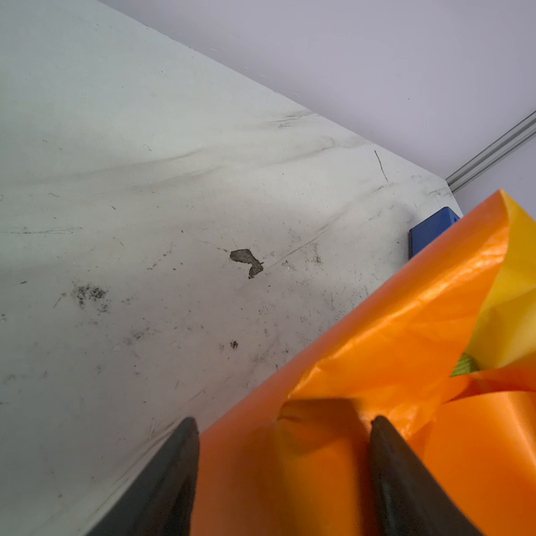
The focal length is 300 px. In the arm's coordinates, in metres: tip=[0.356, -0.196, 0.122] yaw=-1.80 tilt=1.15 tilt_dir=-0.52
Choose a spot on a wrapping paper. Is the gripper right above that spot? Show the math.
Wrapping paper: at (509, 430)
Where the gripper would land: (286, 435)
Offset right in the image ≈ 0.079 m
Offset up in the image ≈ 0.003 m
Image right, in the arm's axes = (cos(yaw), sin(yaw)) = (cos(-1.80), sin(-1.80)) = (-0.227, -0.974)
Image up, in the arm's axes = (-sin(yaw), cos(yaw)) = (0.974, -0.227)
Move = offset right · image right + offset up · image up = 0.079 · (-0.227, -0.974) + 0.003 · (0.974, -0.227) = (-0.015, -0.078) m
New position = tip + move = (0.356, -0.196) + (-0.015, -0.078) = (0.341, -0.274) m
Distance to move = √((-0.015)² + (-0.078)²) = 0.079 m
Lined up (within 0.02 m)? 0.079 ≥ 0.02, so no
